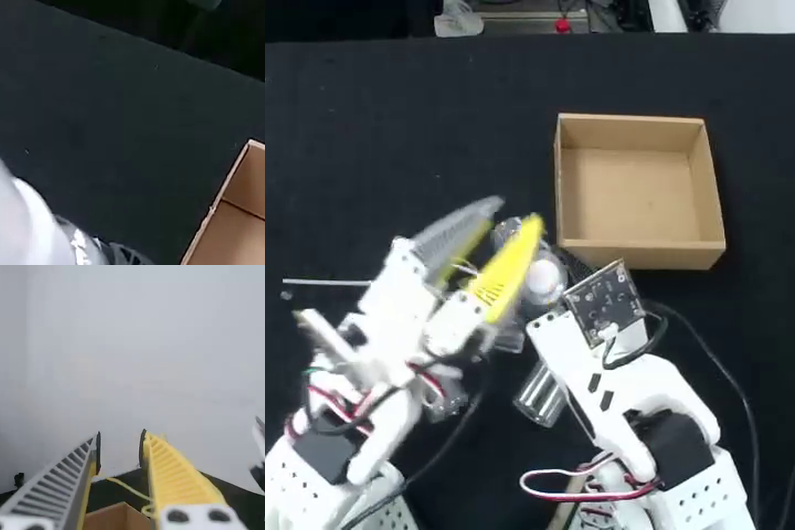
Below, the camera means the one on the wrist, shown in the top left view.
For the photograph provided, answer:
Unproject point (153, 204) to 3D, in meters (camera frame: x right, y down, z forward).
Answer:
(0.014, 0.045, 0.321)

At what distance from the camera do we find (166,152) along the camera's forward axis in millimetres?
356

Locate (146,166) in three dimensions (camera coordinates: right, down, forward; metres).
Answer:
(0.009, 0.023, 0.343)

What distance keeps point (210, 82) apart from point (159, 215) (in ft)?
0.494

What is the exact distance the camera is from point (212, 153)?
14.38 inches

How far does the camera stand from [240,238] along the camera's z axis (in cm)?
31.5

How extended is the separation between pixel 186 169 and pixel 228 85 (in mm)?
110

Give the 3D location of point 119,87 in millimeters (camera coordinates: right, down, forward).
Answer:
(-10, -35, 397)

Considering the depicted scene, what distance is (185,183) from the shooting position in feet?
1.113

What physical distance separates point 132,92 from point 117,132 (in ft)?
0.153

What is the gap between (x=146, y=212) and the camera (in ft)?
1.032

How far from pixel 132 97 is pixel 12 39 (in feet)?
0.372

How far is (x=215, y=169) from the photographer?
1.162ft

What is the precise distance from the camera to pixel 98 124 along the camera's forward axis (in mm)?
362

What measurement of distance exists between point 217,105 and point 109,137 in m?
0.097

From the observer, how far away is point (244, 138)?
385 mm

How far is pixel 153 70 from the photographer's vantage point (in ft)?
1.385
